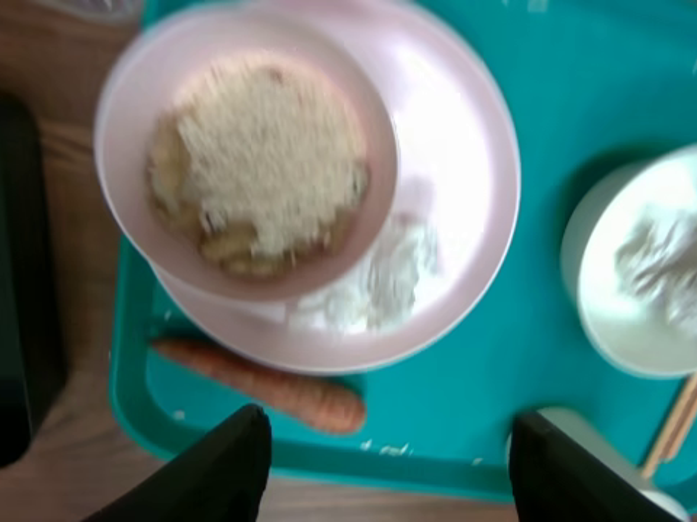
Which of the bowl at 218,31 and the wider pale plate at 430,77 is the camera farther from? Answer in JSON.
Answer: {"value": "wider pale plate"}
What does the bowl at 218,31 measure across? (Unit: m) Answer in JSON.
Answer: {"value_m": 0.121}
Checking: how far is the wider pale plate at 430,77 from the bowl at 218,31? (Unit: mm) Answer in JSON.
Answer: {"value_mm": 93}
